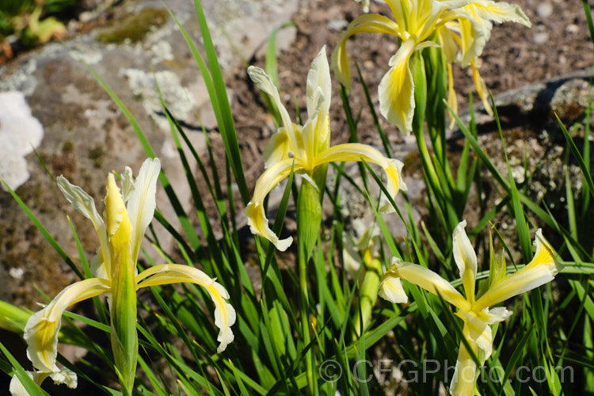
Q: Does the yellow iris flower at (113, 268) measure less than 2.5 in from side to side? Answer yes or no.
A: No
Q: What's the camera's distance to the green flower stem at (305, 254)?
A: 12.0 in
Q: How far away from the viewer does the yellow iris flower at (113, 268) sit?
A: 10.6 in
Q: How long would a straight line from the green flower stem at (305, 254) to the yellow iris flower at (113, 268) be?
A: 3.7 in
